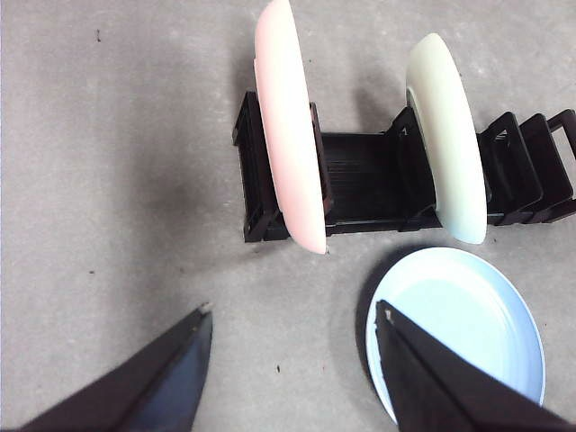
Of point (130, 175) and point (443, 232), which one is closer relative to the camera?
point (130, 175)

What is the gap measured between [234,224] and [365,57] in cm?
29.4

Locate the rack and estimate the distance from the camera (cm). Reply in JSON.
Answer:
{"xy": [359, 179], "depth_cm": 45.3}

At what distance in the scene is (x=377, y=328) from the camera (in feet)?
0.38

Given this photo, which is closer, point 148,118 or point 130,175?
point 130,175

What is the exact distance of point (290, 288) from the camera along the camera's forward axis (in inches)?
15.52

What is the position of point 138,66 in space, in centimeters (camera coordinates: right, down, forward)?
(-16.4, -15.7, 43.0)

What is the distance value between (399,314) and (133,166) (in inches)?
13.49

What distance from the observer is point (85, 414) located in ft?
0.23

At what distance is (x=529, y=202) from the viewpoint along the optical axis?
1.474ft

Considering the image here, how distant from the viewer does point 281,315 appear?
38.3 cm

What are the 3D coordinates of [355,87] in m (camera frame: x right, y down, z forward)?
(0.076, -0.160, 0.509)

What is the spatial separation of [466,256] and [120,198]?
0.35 meters

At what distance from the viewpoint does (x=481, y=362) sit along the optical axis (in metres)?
0.42

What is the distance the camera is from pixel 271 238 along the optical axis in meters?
0.40

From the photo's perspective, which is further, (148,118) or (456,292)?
(456,292)

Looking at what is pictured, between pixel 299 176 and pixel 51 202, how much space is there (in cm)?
23.6

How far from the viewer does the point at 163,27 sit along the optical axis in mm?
456
